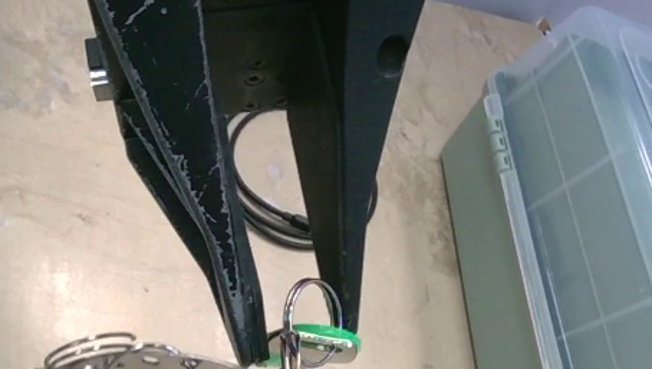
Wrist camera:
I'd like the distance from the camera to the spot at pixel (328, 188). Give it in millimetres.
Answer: Approximately 159 mm.
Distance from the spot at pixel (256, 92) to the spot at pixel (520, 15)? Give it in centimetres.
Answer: Approximately 83.4 cm.
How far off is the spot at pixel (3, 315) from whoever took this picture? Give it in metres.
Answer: Approximately 0.404 m.
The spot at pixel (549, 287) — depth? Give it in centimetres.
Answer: Approximately 47.4 cm.
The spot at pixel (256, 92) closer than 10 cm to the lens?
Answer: No.
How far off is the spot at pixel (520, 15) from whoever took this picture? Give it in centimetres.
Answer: Approximately 93.0 cm.
